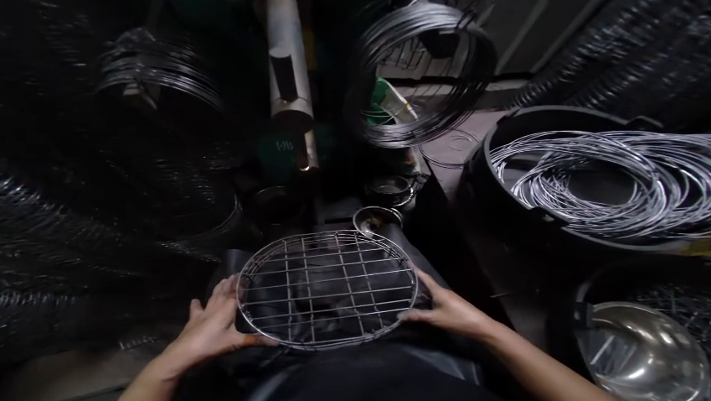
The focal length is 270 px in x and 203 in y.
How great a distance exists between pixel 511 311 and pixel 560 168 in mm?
409

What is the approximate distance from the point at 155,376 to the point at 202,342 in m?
0.053

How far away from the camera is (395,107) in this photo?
853mm

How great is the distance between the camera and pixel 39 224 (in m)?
0.479

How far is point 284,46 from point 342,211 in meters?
0.788

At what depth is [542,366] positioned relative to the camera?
0.276 meters

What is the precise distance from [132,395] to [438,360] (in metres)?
0.348

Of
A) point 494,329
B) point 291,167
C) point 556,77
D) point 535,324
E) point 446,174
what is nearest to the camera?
point 494,329

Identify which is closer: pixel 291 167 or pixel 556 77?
pixel 291 167

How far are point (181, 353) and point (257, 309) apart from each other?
0.149m

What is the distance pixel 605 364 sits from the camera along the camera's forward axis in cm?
43.4

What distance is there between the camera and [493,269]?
0.530m

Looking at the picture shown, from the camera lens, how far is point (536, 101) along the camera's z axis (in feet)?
3.491

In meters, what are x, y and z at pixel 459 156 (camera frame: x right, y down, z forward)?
(0.258, -0.139, 0.694)

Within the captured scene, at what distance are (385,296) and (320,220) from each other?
0.558m

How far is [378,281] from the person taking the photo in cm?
44.3

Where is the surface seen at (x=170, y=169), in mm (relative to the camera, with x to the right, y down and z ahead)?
(-510, -111, 724)

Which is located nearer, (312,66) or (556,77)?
(312,66)

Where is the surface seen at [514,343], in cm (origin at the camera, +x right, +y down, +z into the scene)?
(18.6, 22.3, 29.8)

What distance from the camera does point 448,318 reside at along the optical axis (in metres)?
0.321

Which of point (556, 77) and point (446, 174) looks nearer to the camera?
point (446, 174)

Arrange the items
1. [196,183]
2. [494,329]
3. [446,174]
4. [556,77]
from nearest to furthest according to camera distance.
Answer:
[494,329] < [446,174] < [196,183] < [556,77]

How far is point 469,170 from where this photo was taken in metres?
0.529
